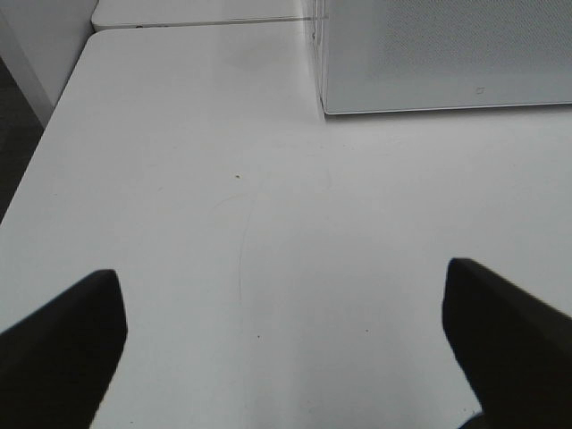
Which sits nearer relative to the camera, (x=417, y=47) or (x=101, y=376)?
(x=101, y=376)

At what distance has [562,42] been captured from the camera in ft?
1.54

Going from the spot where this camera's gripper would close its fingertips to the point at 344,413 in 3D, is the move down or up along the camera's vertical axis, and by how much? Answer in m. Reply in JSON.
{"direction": "down", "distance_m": 0.131}

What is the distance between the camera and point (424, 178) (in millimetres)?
485

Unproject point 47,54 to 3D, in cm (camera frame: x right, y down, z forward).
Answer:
(-31.5, -18.7, 59.2)

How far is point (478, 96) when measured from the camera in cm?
52.2

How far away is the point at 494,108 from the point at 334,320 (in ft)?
1.15

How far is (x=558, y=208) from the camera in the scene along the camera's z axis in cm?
44.9

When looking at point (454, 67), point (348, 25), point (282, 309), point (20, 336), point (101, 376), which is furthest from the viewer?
point (454, 67)

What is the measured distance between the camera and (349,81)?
0.50m

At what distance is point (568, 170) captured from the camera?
1.581ft

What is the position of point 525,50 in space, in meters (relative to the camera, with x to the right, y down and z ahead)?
(0.258, -0.155, 0.477)

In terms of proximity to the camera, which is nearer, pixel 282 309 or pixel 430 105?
pixel 282 309

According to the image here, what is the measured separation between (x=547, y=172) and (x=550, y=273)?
0.13 meters

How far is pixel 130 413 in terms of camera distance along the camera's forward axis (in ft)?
1.11

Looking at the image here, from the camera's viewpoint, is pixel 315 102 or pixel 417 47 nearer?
pixel 417 47

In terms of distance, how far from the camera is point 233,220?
457 millimetres

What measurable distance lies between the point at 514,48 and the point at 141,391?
0.49 metres

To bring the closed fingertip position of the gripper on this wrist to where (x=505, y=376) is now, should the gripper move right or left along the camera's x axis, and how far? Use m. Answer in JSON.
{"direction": "right", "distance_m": 0.047}

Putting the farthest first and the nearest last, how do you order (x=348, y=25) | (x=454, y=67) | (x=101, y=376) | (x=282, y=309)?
(x=454, y=67), (x=348, y=25), (x=282, y=309), (x=101, y=376)

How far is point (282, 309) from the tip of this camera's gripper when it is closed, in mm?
278

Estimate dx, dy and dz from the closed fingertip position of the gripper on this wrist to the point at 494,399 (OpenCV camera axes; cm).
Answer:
(4.7, 1.3, -2.2)

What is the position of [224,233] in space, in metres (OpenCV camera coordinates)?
(-0.060, 0.039, 0.446)

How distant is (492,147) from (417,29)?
16.3 centimetres

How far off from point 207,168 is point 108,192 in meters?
0.11

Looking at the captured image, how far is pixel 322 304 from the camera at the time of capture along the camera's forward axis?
0.39 m

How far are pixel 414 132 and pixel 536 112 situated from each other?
15.4 cm
